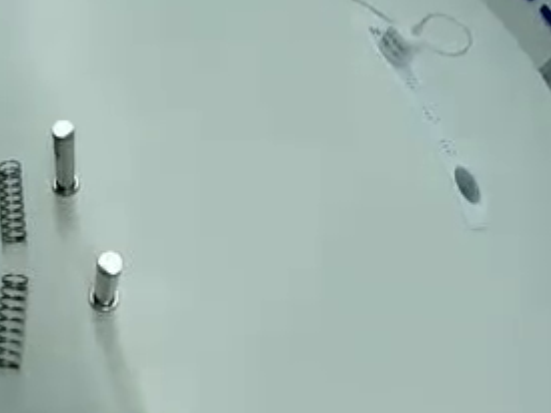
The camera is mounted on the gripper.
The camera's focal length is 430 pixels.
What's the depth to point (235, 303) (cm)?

approximately 24.9 centimetres

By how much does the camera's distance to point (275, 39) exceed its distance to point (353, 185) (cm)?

approximately 5.8 centimetres

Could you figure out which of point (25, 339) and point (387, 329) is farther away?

point (387, 329)

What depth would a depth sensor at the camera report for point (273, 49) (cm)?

approximately 38.4 centimetres

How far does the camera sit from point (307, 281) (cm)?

approximately 27.8 centimetres

